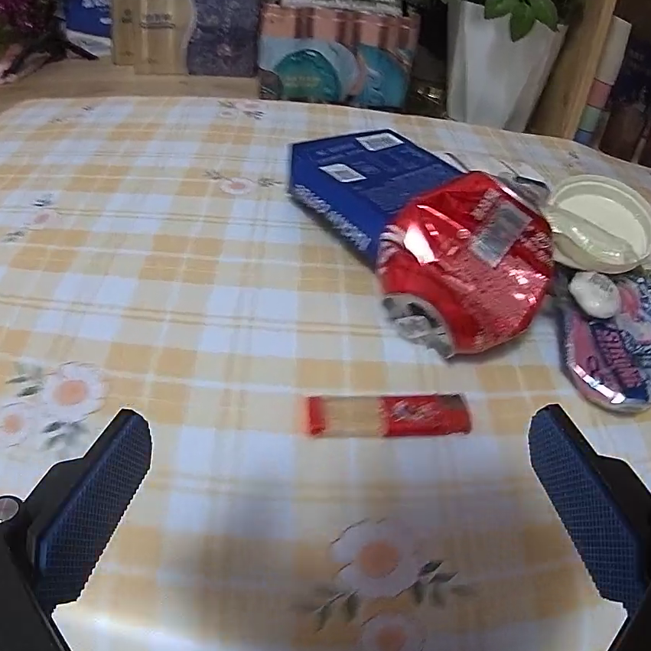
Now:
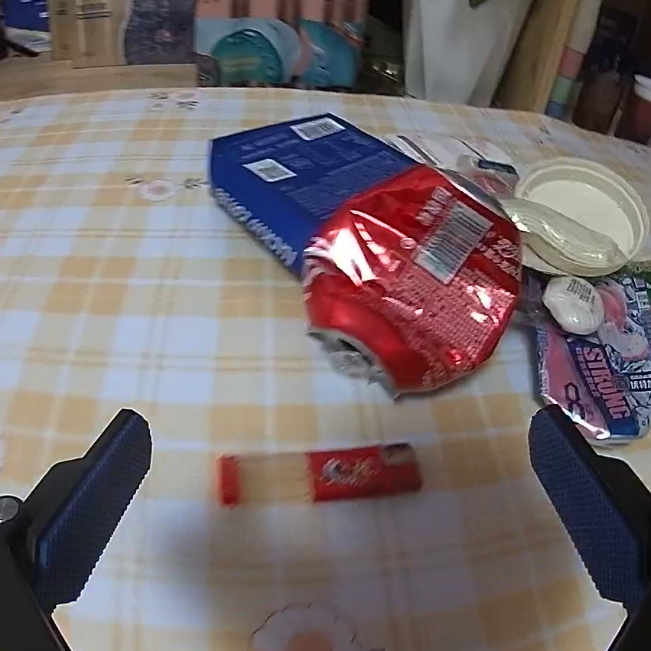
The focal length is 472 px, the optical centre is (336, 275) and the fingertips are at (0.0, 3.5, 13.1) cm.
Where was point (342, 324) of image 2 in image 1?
[413, 290]
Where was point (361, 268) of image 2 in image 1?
[425, 251]
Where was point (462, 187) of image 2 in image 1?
[508, 190]
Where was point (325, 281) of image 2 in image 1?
[398, 258]
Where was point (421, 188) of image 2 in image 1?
[475, 189]
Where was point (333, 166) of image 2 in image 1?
[396, 173]
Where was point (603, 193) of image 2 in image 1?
[622, 207]
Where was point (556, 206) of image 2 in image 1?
[582, 214]
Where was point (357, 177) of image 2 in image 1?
[416, 183]
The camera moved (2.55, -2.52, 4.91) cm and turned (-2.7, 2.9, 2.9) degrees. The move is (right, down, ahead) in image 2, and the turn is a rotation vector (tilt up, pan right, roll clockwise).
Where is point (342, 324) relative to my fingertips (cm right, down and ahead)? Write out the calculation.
Same point in image 1: (413, 290)
Lens distortion: small
Without the rotation = (413, 290) rotated by (2.7, -2.9, -2.9) degrees = (389, 264)
Parallax in y = 264 − 324 = -60 px
Pixels from centre = 264 − 275 = -11 px
Depth = (focal length × move down − pixels from centre × move ahead) ÷ parallax = (472 × (-2.52) − (-11) × 4.91) ÷ (-60) = (-1189.44 − (-54.01)) ÷ (-60) = -1135.43 ÷ (-60) = 18.9 cm
Right of the camera = (x − centre x) × depth ÷ focal length = (342 − 336) × 18.9 ÷ 472 = 0.2 cm
Down from the camera = (y − centre y) × depth ÷ focal length = (324 − 275) × 18.9 ÷ 472 = 2.0 cm
From the fingertips = (right, down, depth) − fingertips = (0.2, 2.0, 18.9) − (0.0, 3.5, 13.1) = (0.2, -1.5, 5.8) cm
Between the fingers? no
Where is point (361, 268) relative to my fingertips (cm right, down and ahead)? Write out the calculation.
Same point in image 1: (425, 251)
Lens distortion: small
Without the rotation = (425, 251) rotated by (2.7, -2.9, -2.9) degrees = (399, 225)
Parallax in y = 225 − 268 = -43 px
Pixels from centre = 225 − 275 = -50 px
Depth = (focal length × move down − pixels from centre × move ahead) ÷ parallax = (472 × (-2.52) − (-50) × 4.91) ÷ (-43) = (-1189.44 − (-245.5)) ÷ (-43) = -943.94 ÷ (-43) = 22.0 cm
Right of the camera = (x − centre x) × depth ÷ focal length = (361 − 336) × 22.0 ÷ 472 = 1.2 cm
Down from the camera = (y − centre y) × depth ÷ focal length = (268 − 275) × 22.0 ÷ 472 = -0.3 cm
From the fingertips = (right, down, depth) − fingertips = (1.2, -0.3, 22.0) − (0.0, 3.5, 13.1) = (1.2, -3.8, 8.9) cm
Between the fingers? no
